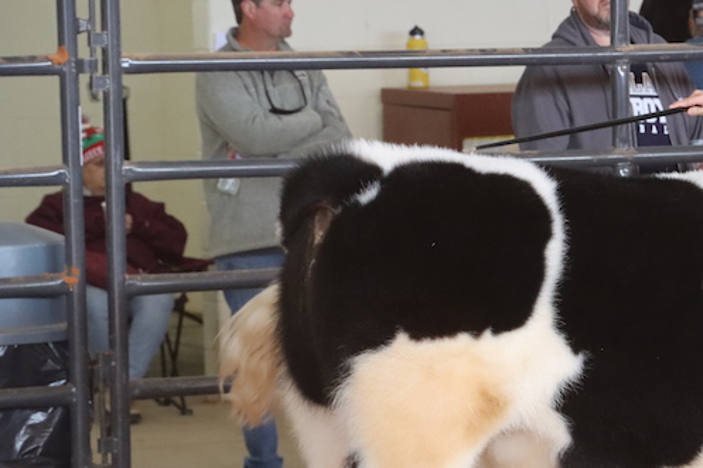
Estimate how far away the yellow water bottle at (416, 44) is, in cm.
1943.0
